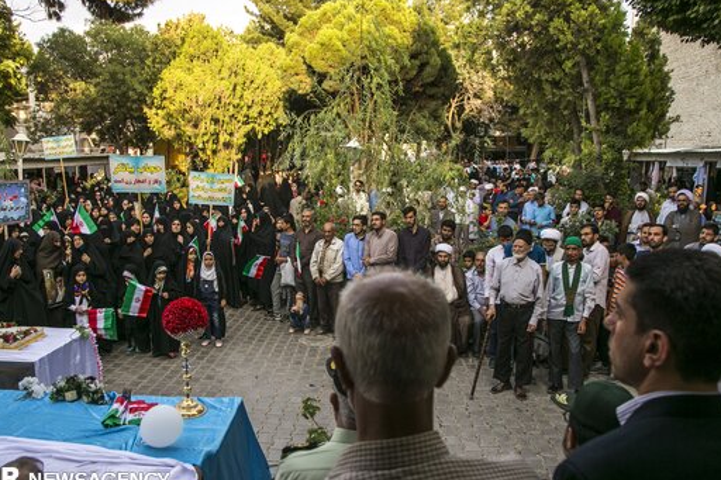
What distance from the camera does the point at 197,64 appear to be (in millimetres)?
24639

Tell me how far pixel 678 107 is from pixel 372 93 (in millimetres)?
19721

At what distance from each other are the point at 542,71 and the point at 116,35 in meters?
19.3

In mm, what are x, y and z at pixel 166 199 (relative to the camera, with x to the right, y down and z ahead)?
(-5982, -1259, 18154)

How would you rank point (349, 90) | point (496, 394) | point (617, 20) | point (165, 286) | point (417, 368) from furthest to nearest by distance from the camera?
point (617, 20) → point (349, 90) → point (165, 286) → point (496, 394) → point (417, 368)

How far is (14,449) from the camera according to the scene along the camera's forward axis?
381cm

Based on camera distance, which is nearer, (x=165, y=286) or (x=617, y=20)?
(x=165, y=286)

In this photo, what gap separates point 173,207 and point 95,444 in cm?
1297

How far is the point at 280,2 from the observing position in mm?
32795

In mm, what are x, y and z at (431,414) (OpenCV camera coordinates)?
(160, 394, 1332)

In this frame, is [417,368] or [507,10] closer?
[417,368]

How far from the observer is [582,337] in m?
7.80

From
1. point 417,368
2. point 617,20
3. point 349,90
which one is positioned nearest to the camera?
point 417,368

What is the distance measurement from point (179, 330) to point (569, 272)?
15.2 feet

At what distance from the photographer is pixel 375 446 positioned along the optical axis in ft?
3.99

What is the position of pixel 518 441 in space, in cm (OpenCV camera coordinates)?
(168, 213, 628)

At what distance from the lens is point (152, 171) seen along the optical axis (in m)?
12.6

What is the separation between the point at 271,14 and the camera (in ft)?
108

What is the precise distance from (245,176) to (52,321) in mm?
19987

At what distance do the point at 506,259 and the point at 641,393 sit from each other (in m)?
5.93

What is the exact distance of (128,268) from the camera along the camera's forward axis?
9.15 meters

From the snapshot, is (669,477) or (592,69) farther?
(592,69)

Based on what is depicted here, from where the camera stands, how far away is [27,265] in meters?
8.55
